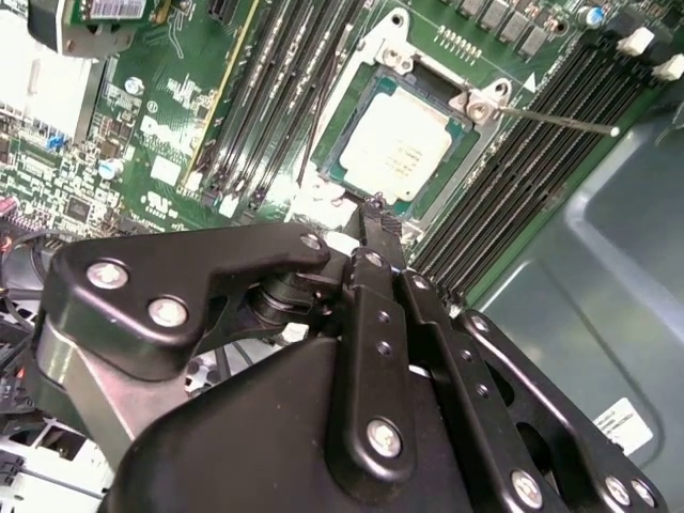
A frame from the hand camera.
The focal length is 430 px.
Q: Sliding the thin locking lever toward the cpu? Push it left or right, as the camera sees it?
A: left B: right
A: A: left
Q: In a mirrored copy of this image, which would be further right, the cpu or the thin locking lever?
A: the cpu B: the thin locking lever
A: A: the cpu
